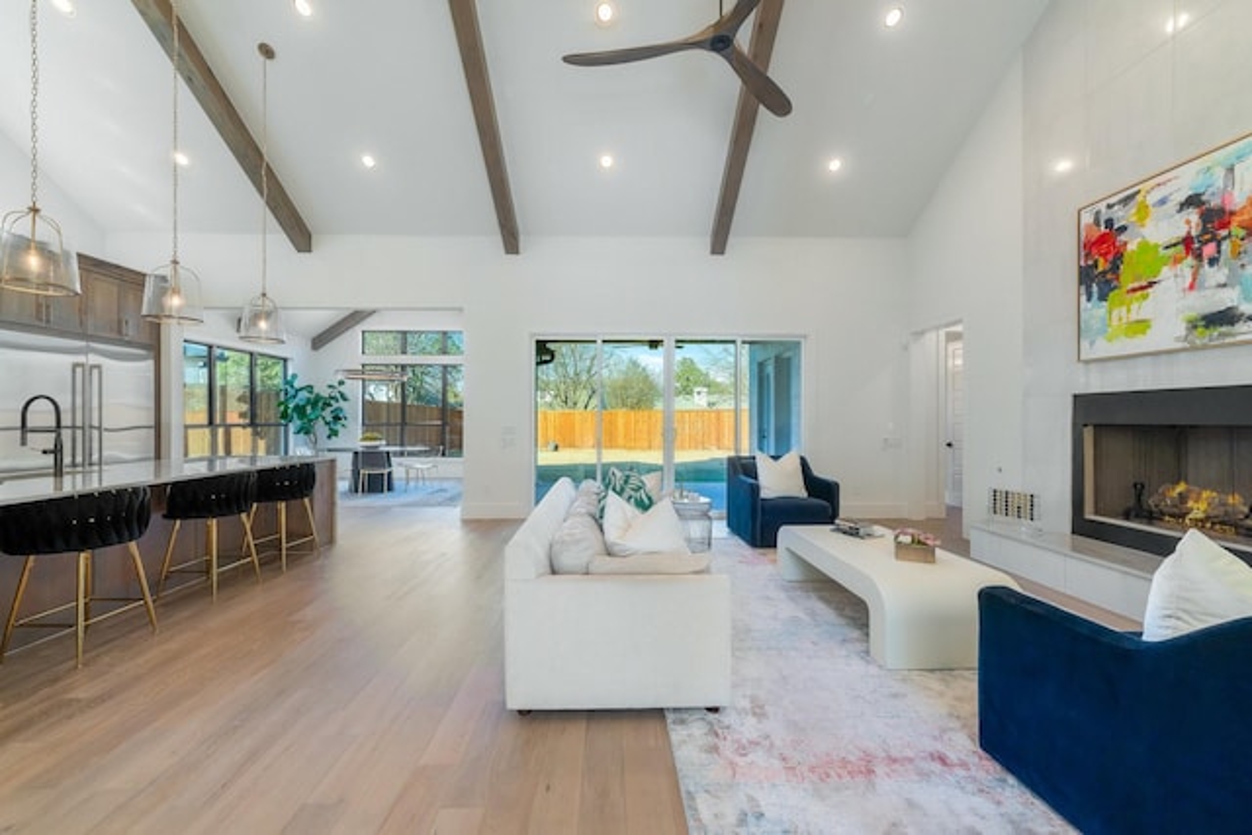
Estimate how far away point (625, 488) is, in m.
3.832
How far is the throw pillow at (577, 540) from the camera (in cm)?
244.9
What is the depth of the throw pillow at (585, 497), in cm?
351.2
